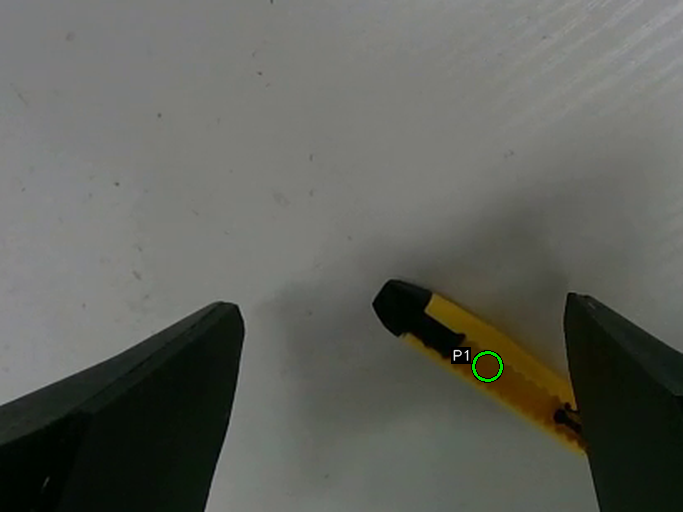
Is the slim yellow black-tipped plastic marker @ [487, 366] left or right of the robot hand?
Right.
